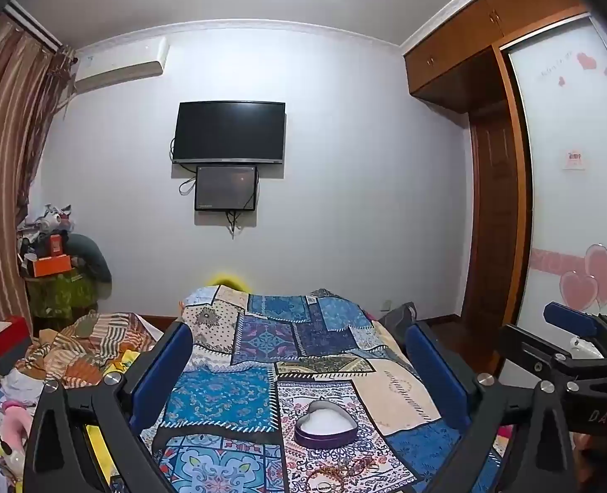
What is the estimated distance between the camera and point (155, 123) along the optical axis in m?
1.43

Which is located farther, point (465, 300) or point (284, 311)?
point (465, 300)

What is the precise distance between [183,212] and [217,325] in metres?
1.04

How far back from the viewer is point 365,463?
0.27 m

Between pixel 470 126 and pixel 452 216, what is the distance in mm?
911

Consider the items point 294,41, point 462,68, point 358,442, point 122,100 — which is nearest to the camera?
point 358,442

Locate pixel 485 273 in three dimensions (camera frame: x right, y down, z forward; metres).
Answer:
(1.540, 0.222, 1.766)

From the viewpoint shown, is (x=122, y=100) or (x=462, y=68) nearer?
(x=462, y=68)

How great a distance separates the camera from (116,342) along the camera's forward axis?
2.722ft

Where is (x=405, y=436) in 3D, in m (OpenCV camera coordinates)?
(0.174, 0.319, 0.319)

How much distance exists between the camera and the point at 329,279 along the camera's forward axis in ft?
5.96

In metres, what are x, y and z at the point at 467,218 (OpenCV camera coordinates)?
(1.512, -0.266, 2.018)

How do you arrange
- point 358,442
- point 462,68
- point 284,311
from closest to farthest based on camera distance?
1. point 358,442
2. point 284,311
3. point 462,68

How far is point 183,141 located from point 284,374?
4.949ft

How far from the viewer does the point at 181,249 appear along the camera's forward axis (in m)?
1.58

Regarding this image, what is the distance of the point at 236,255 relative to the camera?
1662 millimetres

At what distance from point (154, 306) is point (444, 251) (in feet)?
7.79

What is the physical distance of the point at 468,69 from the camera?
1147 mm

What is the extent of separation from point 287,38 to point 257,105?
0.74 m

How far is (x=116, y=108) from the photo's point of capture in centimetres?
133.8

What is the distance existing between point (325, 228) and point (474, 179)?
58.26 inches

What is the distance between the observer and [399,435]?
1.068 feet
